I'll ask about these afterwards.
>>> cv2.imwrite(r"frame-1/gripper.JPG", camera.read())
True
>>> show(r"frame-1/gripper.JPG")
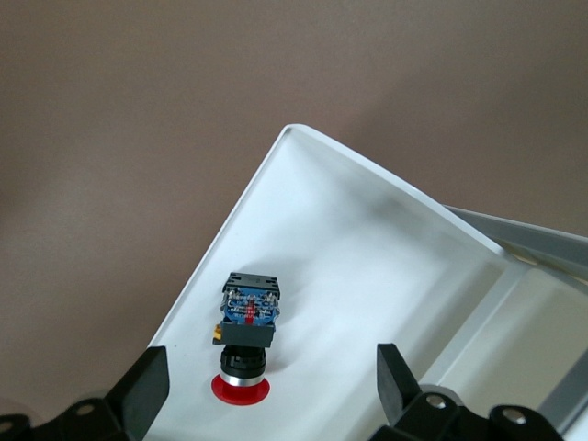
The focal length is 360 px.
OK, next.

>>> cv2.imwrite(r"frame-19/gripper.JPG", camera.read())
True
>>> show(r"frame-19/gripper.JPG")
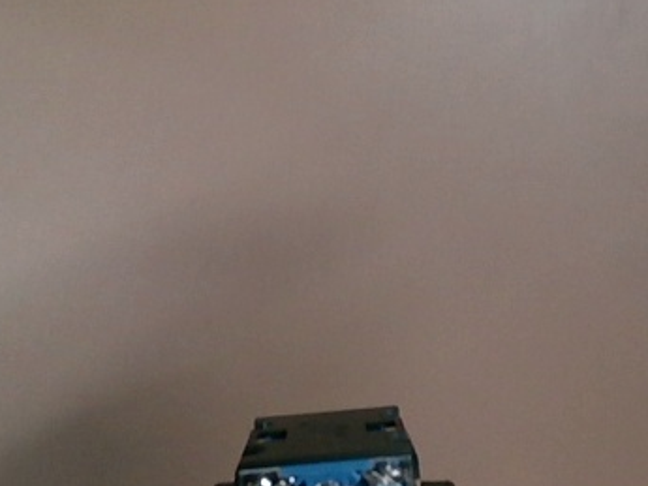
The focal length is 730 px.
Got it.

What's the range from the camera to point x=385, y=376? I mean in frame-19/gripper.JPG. The distance from the camera to point x=385, y=376 is 45.0 cm.
